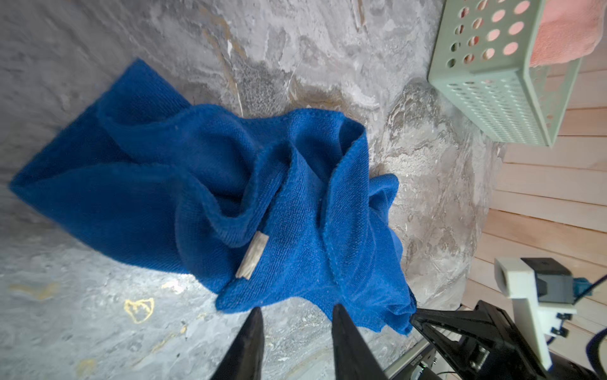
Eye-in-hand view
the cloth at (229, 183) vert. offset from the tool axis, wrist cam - 41 millimetres up
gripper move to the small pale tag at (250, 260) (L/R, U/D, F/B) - 23 millimetres left, then 10 millimetres up, then 24 millimetres forward
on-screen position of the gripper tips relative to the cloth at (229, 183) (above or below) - below
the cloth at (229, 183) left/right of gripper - left
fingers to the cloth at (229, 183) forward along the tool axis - 46 millimetres
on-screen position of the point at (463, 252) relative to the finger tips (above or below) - above
